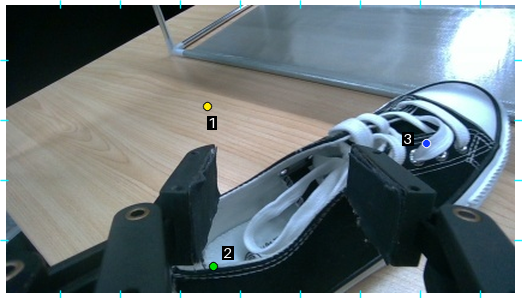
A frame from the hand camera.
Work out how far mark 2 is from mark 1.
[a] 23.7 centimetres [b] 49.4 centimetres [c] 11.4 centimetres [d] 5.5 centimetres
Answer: a
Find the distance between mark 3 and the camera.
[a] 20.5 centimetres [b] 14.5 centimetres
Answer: b
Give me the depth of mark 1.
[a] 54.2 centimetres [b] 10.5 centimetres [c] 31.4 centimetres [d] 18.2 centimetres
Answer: c
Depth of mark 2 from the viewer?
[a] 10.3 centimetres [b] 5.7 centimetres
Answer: a
